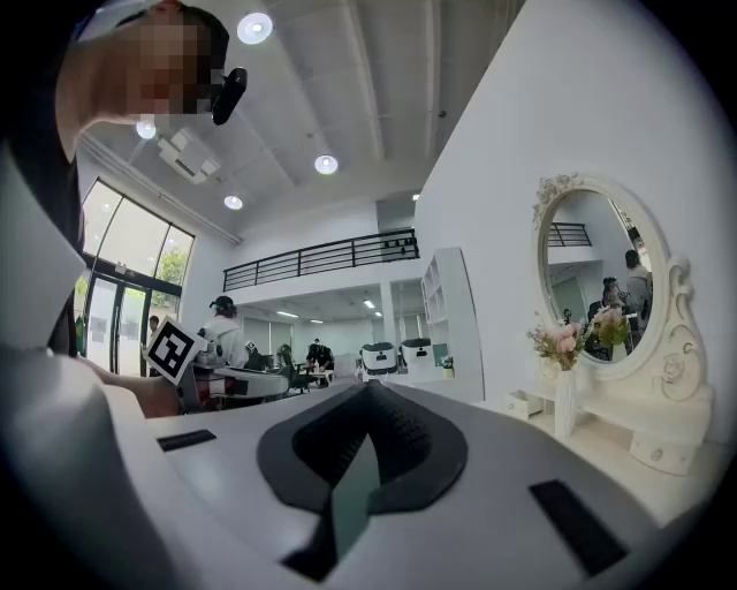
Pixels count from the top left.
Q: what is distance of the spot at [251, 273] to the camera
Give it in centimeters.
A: 423.4 cm.
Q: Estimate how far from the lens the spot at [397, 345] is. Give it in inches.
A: 125.4 in.
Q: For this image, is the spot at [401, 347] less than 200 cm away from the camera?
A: No.
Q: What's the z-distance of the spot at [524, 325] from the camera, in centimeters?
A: 72.0 cm.
